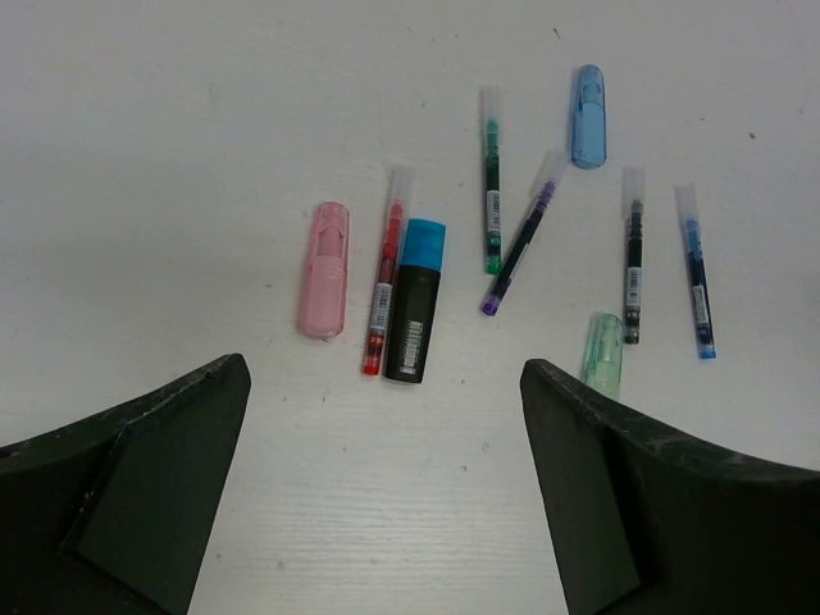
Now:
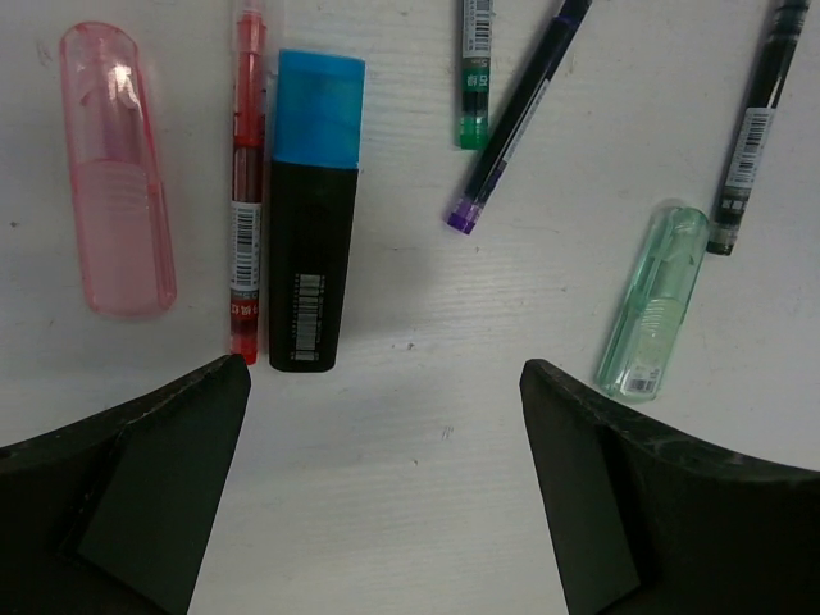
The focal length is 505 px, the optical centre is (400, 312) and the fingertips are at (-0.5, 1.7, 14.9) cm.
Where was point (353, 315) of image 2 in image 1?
[431, 357]
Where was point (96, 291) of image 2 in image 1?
[308, 317]
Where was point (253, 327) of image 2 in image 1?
[379, 351]
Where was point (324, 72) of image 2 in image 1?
[428, 228]
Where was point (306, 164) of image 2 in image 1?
[417, 265]
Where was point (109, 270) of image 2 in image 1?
[317, 307]
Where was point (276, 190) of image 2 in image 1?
[402, 276]
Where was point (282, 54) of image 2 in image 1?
[410, 221]
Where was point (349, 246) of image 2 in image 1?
[434, 311]
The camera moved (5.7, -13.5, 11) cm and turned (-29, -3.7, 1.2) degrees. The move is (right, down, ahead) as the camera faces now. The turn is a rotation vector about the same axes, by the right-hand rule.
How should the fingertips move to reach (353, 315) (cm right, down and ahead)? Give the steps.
Same point in image 1: (431, 357)
Lens distortion: small
Without the rotation = (431, 357) rotated by (29, 3.7, -1.2) degrees = (467, 86)
Disparity in y = 86 - 315 = -229 px
Pixels from centre = 86 - 312 = -226 px
Depth = (focal length * move down - pixels from centre * move ahead) / disparity = (505 * (-13.5) - (-226) * 11) / (-229) = (-6817.5 - (-2486)) / (-229) = -4331.5 / (-229) = 18.9 cm
Right of the camera = (x - centre x) * depth / focal length = (353 - 400) * 18.9 / 505 = -1.8 cm
Down from the camera = (y - centre y) * depth / focal length = (315 - 312) * 18.9 / 505 = 0.1 cm
Offset = (right, down, depth) - fingertips = (-1.8, 0.1, 18.9) - (-0.5, 1.7, 14.9) = (-1.3, -1.6, 4.0) cm
If I closed now, would that point be between the fingertips? no
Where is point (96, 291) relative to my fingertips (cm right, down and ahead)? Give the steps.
Same point in image 1: (308, 317)
Lens distortion: small
Without the rotation = (308, 317) rotated by (29, 3.7, -1.2) degrees = (329, 42)
Disparity in y = 42 - 291 = -249 px
Pixels from centre = 42 - 312 = -270 px
Depth = (focal length * move down - pixels from centre * move ahead) / disparity = (505 * (-13.5) - (-270) * 11) / (-249) = (-6817.5 - (-2970)) / (-249) = -3847.5 / (-249) = 15.5 cm
Right of the camera = (x - centre x) * depth / focal length = (96 - 400) * 15.5 / 505 = -9.3 cm
Down from the camera = (y - centre y) * depth / focal length = (291 - 312) * 15.5 / 505 = -0.6 cm
Offset = (right, down, depth) - fingertips = (-9.3, -0.6, 15.5) - (-0.5, 1.7, 14.9) = (-8.8, -2.3, 0.6) cm
If I closed now, would that point be between the fingertips? no
